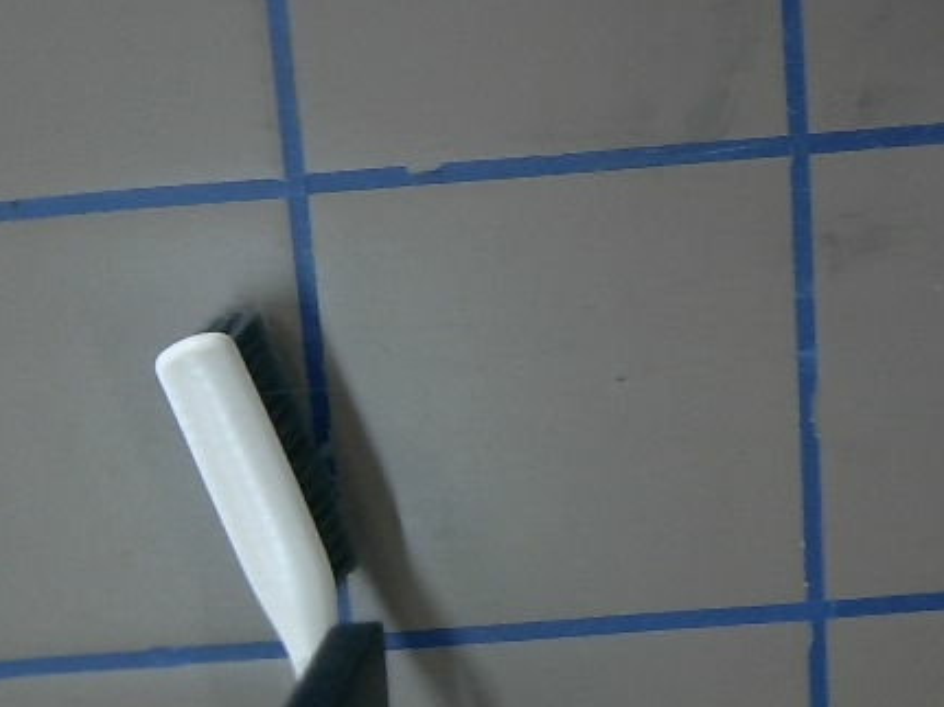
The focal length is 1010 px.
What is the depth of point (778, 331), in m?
0.501
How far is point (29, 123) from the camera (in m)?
0.485
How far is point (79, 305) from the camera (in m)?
0.500
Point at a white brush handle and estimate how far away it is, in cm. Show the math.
Pixel: (204, 377)
Endpoints: (219, 517), (297, 483)
Span in pixels = sqrt((297 - 219)^2 + (517 - 483)^2) = 85 px
Real span: about 3.8 cm
Depth = focal length * real span / span in pixels = 1010 * 3.8 / 85 = 45.2 cm
